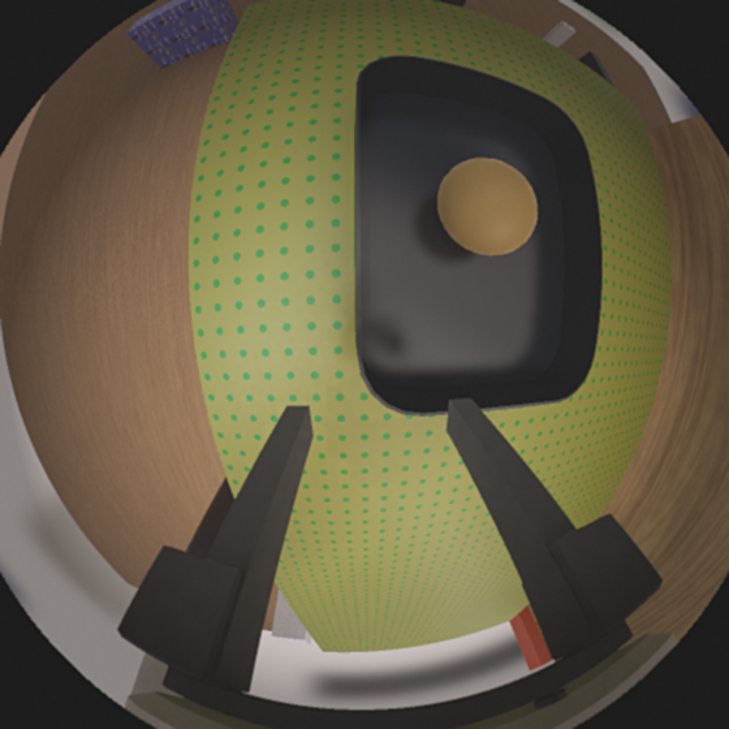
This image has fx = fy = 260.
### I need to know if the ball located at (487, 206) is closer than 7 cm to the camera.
no

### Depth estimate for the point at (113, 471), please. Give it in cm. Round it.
130

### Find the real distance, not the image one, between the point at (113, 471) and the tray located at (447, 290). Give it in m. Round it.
2.57

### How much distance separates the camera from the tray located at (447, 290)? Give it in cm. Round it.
18

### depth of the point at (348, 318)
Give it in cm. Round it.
19

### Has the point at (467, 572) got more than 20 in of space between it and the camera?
no

